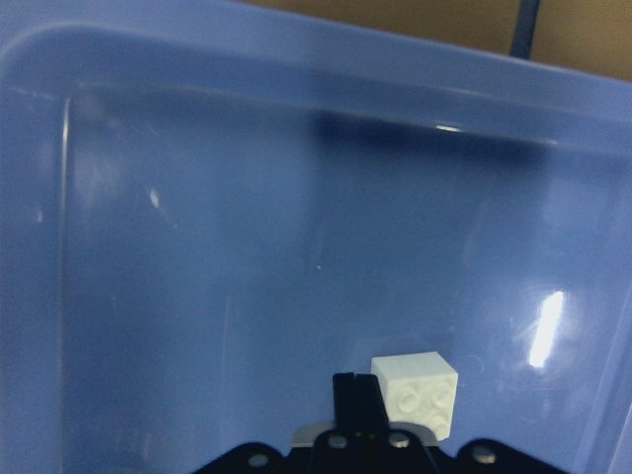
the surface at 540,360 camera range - 23 centimetres
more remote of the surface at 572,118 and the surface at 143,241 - the surface at 572,118
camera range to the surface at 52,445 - 17 centimetres
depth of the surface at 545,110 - 19 centimetres
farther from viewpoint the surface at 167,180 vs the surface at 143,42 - the surface at 167,180
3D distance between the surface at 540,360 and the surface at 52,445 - 22 centimetres
